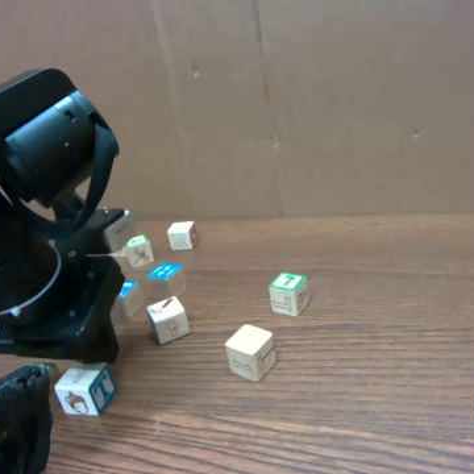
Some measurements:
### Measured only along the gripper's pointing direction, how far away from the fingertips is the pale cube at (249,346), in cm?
about 20.5 cm

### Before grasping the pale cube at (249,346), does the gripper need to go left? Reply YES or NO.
YES

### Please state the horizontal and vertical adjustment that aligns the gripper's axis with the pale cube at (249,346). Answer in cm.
2.3 cm to the left, 15.4 cm down

